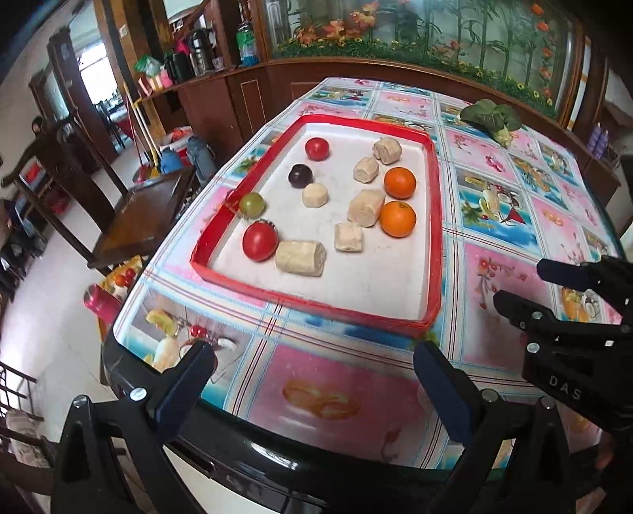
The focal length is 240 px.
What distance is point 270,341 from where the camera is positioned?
0.177 m

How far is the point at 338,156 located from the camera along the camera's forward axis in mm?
295

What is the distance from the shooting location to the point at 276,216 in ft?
0.795

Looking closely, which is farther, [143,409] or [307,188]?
[307,188]

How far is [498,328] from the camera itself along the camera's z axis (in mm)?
163

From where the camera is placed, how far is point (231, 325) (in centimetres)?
18.6

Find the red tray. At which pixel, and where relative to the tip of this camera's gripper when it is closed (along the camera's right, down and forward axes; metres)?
(434, 221), offset (0.113, -0.082, 0.073)

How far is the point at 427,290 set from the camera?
0.617 ft

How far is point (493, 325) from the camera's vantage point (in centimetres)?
16.5

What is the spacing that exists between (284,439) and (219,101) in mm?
1578

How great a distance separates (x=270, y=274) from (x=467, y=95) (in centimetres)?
135.9

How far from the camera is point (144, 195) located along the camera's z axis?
746 mm

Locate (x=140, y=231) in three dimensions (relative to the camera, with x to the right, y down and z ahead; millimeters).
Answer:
(-557, -131, 634)

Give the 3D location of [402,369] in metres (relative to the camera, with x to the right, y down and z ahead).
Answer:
(0.064, 0.070, 0.157)

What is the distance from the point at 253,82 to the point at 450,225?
1.413 m

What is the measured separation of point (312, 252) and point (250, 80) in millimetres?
1420

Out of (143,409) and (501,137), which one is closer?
(143,409)
